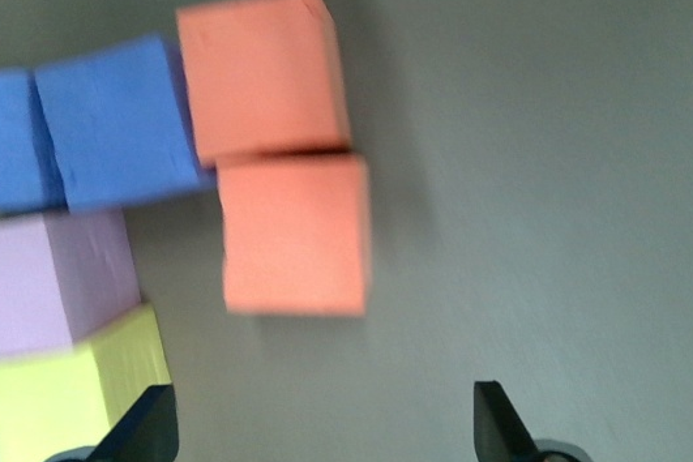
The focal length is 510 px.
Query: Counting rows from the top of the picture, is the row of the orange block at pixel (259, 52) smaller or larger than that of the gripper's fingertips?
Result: smaller
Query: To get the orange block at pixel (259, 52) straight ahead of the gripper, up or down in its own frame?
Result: up
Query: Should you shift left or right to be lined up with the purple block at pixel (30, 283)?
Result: left
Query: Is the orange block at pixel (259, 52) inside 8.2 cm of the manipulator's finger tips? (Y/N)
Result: N
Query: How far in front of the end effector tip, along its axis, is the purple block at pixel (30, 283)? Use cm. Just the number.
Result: 5.8
